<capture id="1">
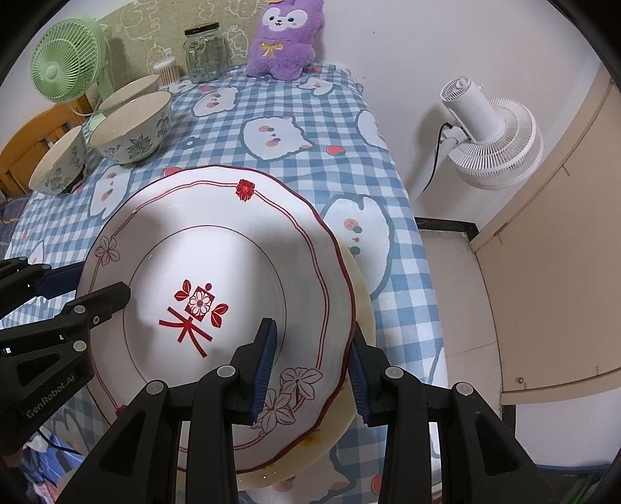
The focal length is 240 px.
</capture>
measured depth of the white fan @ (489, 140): 372 mm
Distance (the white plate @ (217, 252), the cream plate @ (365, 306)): 98 mm
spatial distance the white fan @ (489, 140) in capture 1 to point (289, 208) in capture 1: 555 mm
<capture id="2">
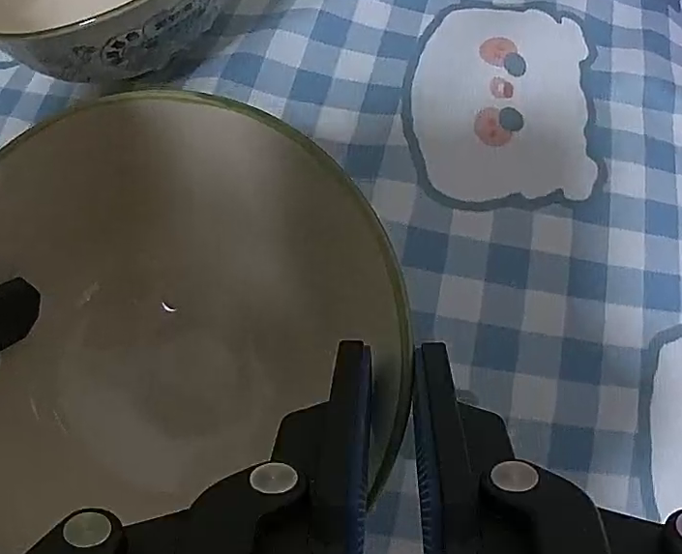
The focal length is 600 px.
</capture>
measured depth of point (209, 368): 169 mm
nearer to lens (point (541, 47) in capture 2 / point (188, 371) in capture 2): Point (188, 371) in capture 2
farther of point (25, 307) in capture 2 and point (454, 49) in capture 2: Point (454, 49) in capture 2
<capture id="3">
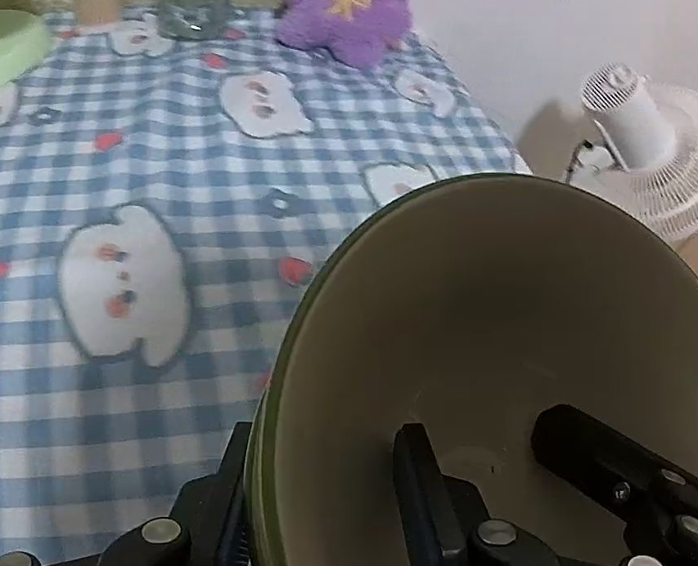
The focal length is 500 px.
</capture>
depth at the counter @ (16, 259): 254 mm
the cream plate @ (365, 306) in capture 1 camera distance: 142 mm
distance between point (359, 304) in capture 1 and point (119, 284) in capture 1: 154 mm
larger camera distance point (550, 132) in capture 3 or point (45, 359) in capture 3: Point (550, 132) in capture 3
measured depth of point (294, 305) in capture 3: 291 mm
